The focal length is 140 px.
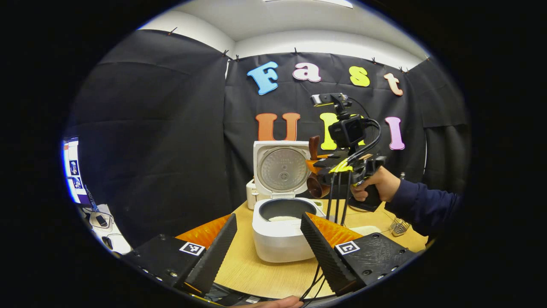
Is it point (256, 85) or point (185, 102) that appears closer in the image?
point (185, 102)

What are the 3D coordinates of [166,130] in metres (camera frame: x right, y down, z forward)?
(-0.598, -0.168, 0.582)

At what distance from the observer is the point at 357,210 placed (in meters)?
0.57

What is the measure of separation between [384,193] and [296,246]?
22.3 cm

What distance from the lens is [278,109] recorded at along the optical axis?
0.92 meters

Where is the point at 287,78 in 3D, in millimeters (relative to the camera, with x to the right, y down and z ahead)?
(110, -681, 885)

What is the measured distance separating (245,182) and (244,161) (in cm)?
17.5

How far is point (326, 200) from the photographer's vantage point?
0.74 metres

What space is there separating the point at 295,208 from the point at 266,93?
89.7cm

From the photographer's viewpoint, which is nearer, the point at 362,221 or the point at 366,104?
the point at 362,221

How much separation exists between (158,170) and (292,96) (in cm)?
102.9

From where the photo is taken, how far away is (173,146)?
0.62m

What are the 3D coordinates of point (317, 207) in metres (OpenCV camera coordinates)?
(0.146, 0.190, 0.401)

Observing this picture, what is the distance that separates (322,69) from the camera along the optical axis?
2.691 feet

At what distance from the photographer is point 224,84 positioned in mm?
886

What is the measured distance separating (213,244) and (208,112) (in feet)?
3.06

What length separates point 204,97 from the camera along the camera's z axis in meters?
0.77

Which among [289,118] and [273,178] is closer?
[273,178]

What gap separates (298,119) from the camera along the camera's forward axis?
89.9 cm

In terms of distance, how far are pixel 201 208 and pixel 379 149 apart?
4.371 feet

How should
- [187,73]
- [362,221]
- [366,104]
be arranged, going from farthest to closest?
[366,104] → [187,73] → [362,221]

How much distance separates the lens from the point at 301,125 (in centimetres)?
89.8

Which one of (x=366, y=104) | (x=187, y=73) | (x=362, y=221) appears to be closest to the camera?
(x=362, y=221)
